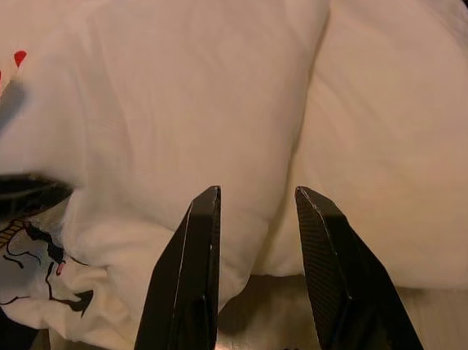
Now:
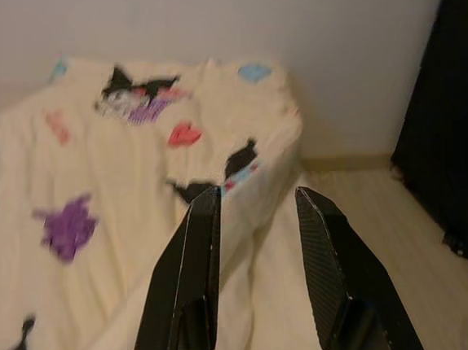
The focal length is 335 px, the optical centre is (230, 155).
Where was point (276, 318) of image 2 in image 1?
[394, 17]
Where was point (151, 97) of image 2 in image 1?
out of view
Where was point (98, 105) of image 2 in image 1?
out of view
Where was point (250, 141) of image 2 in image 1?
out of view
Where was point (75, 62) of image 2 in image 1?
out of view
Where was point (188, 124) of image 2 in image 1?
out of view
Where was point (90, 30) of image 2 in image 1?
out of view
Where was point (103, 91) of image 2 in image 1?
out of view
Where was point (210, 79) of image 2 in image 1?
out of view
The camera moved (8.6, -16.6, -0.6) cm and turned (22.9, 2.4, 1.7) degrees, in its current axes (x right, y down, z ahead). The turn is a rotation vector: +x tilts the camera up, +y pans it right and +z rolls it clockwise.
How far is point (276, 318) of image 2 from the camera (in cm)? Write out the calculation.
In image 1: (394, 17)
Lens distortion: small
Corrected for the turn = (394, 17) rotated by (-22.9, -2.4, -1.7) degrees = (363, 155)
Disparity in y = 155 - 318 = -163 px
Pixels from centre = 155 - 155 = 0 px
Depth = (focal length · move down - pixels from centre · move ahead) / disparity = (335 · (-16.6) - 0 · (-0.6)) / (-163) = (-5561 - 0) / (-163) = -5561 / (-163) = 34.1 cm
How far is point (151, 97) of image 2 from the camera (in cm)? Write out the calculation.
In image 1: out of view, so can't triangulate
Depth ≈ 80.9 cm
